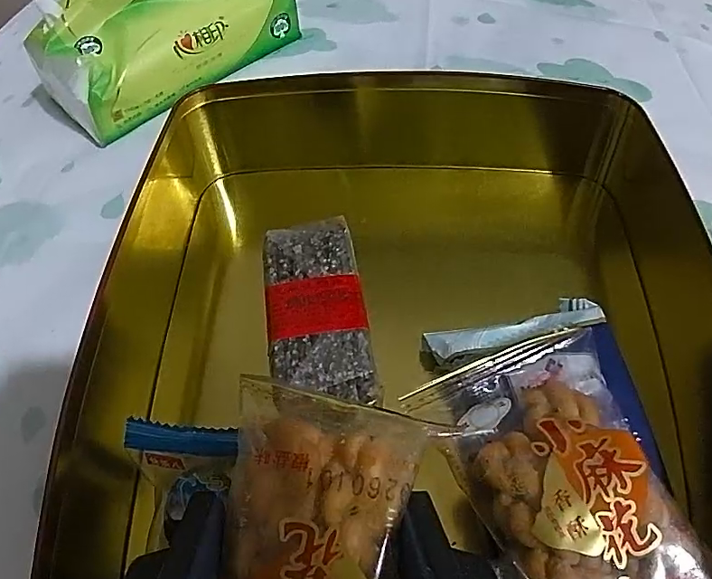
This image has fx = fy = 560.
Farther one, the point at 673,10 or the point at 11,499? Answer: point at 673,10
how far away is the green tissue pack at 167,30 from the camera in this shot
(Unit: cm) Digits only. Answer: 24.9
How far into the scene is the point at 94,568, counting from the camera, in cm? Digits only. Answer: 12.0
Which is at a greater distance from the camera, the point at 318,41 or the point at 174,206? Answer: point at 318,41
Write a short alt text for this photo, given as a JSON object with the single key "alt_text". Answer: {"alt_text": "Wrapped snacks in a gold-coloured tin on a patterned tablecloth, with a green tissue pack beside it"}
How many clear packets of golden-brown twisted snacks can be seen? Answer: Two packets
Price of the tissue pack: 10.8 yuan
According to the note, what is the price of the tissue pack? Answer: The tissue pack costs 10.8 yuan.
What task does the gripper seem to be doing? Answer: Picking or placing packaged snacks
